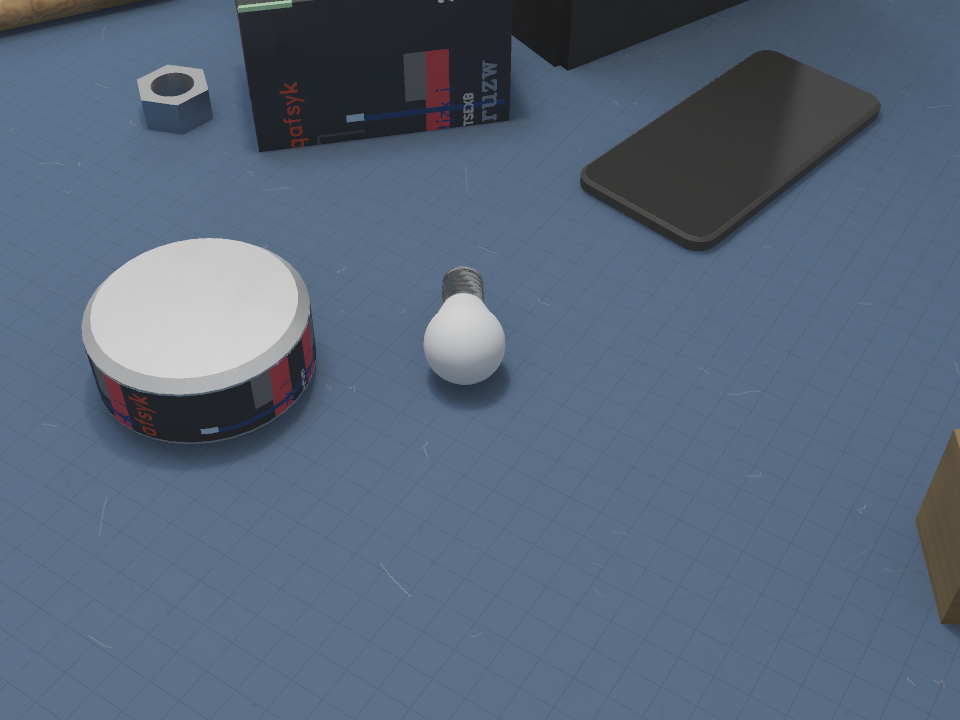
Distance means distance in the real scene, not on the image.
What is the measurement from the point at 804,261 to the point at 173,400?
0.899ft

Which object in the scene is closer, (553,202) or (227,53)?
(553,202)

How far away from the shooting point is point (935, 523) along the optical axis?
0.416 m

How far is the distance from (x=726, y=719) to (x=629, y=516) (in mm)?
82

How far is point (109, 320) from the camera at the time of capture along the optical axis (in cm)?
45.6

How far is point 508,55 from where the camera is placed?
580mm

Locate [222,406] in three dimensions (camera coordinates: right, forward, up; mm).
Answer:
(-93, 444, -17)

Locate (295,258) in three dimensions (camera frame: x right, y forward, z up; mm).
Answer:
(-80, 534, 44)

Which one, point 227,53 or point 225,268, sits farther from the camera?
point 227,53

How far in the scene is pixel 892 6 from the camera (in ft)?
2.251

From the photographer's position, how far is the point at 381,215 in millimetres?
555

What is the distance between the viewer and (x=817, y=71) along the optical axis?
625mm

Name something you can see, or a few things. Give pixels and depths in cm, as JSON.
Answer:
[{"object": "bulb", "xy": [464, 331], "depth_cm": 46.0}, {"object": "phone", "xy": [729, 148], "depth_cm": 57.8}]

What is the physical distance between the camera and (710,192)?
0.555m

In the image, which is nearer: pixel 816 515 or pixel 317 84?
pixel 816 515

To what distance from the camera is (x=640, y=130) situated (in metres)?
0.588

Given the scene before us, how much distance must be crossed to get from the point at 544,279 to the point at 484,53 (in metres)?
0.123

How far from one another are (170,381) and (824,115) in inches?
13.56
